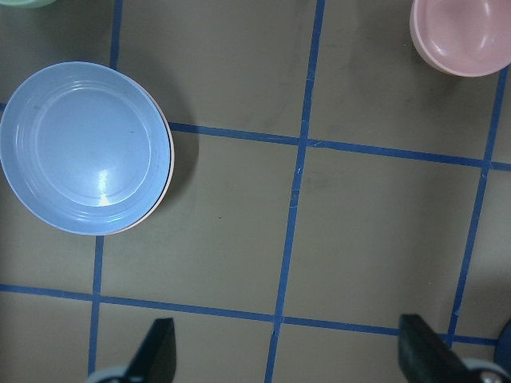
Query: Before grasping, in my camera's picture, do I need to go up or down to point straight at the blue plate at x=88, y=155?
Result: Up.
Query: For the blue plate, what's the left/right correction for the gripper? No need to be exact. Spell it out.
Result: Left nine inches.
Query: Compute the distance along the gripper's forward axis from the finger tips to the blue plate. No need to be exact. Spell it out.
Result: Twelve inches.
